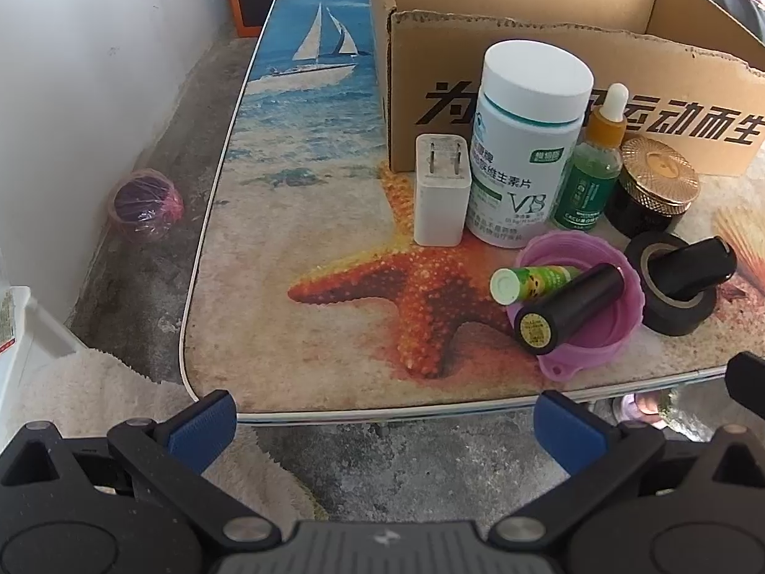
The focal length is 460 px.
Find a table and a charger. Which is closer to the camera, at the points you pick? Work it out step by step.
Table: at (318, 210), depth ≈ 27.3 cm
Charger: at (441, 191), depth ≈ 22.2 cm
Comparison: 22.2 < 27.3
Closer: charger
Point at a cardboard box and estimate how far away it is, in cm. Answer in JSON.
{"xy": [691, 111], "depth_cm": 24.1}
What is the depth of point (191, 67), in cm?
119.2
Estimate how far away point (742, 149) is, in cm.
26.8
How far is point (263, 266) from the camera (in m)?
0.25
